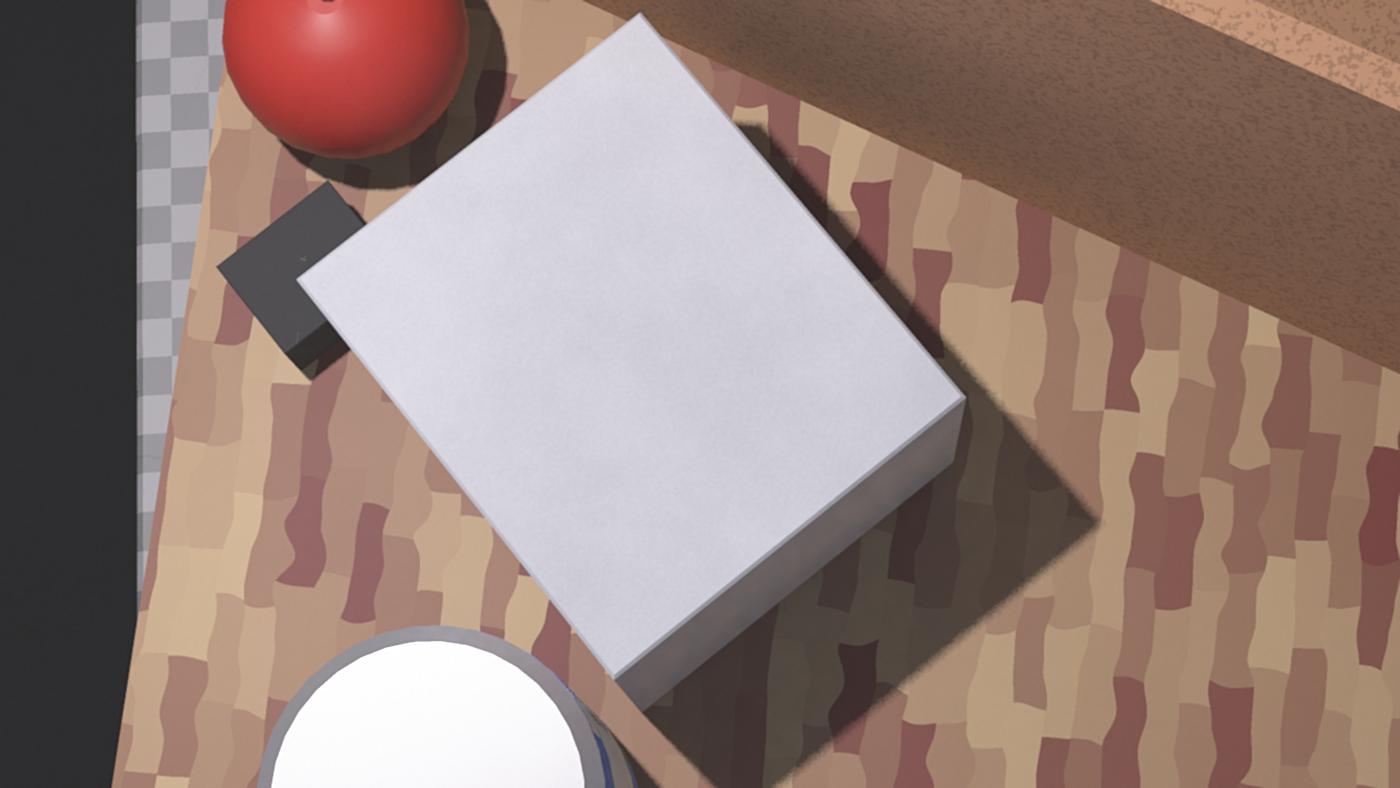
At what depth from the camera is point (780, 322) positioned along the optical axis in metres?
0.62

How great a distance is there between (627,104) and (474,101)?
99mm

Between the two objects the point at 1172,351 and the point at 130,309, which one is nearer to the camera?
the point at 1172,351

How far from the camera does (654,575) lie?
60.8 cm

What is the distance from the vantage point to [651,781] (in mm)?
681

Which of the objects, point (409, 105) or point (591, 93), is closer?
point (591, 93)

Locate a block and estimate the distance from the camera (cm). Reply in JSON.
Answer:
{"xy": [283, 262], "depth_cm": 69.1}

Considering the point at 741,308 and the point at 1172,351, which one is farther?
the point at 1172,351

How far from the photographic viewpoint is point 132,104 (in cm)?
146.9

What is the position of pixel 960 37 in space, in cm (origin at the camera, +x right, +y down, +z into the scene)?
(5.8, -7.9, 61.0)

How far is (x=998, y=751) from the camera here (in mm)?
678

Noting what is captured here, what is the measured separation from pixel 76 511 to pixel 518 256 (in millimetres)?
854

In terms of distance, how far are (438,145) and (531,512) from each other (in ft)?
0.47

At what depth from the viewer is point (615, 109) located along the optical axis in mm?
631

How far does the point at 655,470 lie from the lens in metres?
0.61

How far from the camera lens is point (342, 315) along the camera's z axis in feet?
2.05

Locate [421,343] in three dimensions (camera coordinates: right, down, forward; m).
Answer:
(-0.063, -0.011, 0.622)

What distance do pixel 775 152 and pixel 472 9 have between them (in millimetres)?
89
